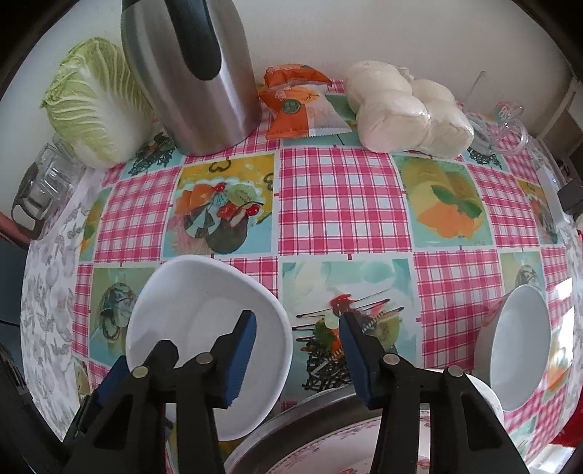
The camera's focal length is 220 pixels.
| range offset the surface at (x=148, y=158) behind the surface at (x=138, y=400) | 20.1 cm |
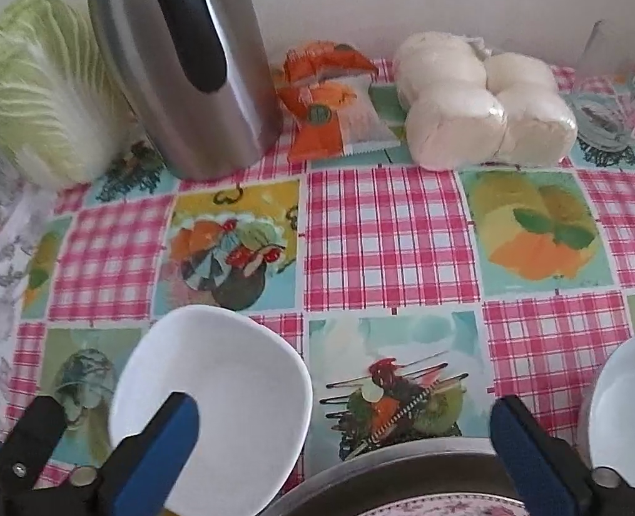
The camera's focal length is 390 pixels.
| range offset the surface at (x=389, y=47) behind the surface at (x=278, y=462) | 24.9 cm |
